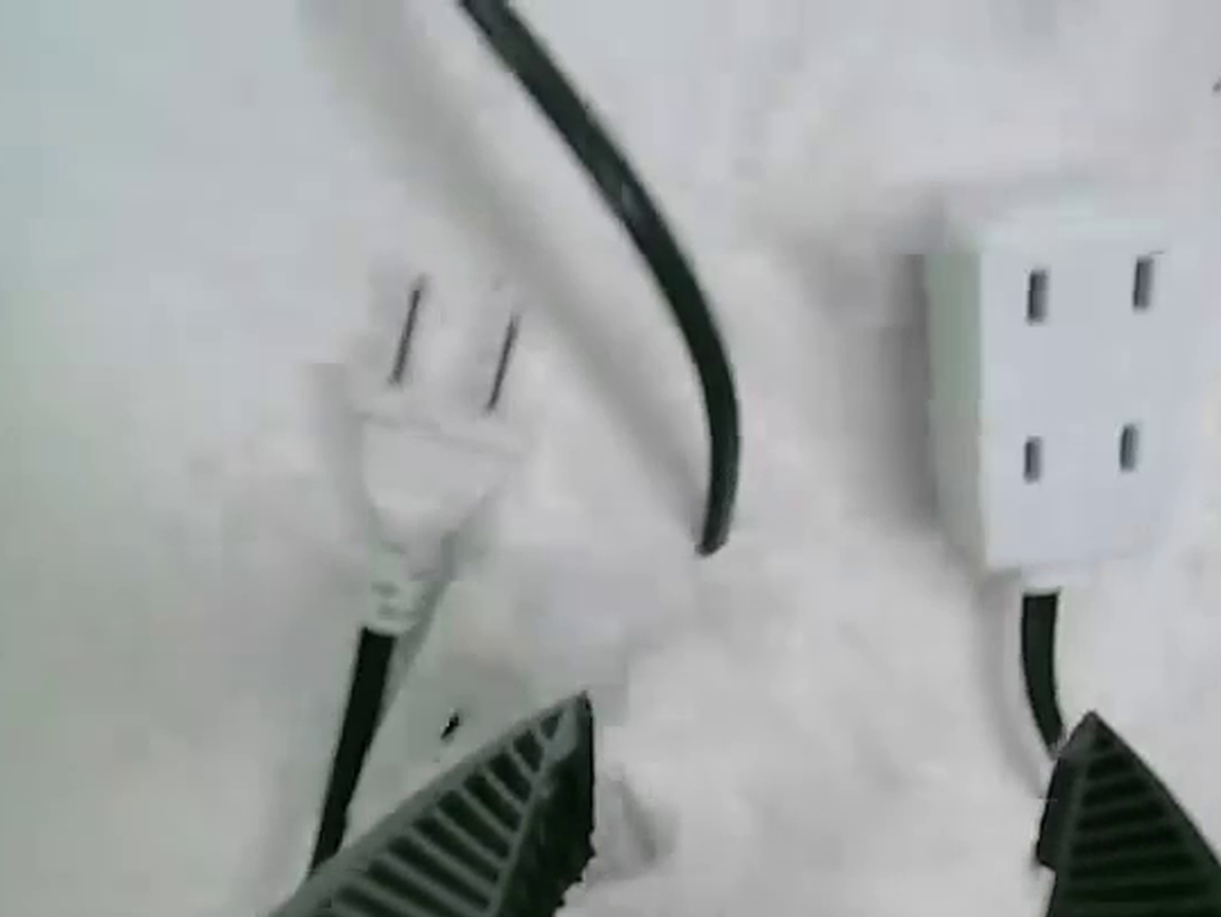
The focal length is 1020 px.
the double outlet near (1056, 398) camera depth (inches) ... 5.0
